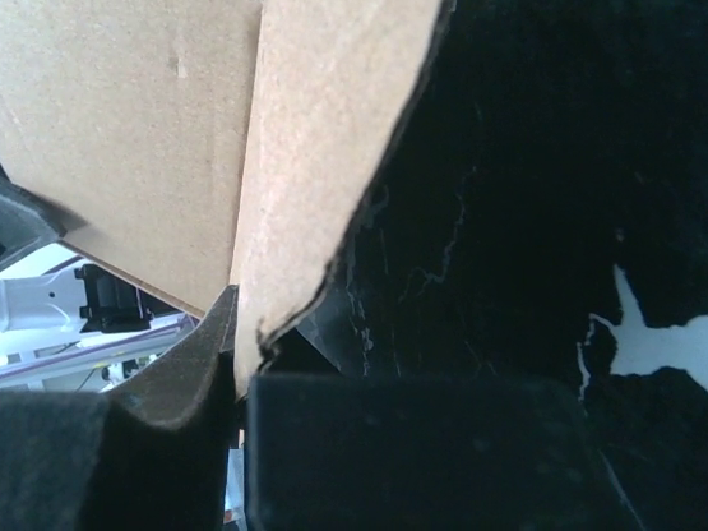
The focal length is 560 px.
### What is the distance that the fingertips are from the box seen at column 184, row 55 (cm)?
6.7 cm

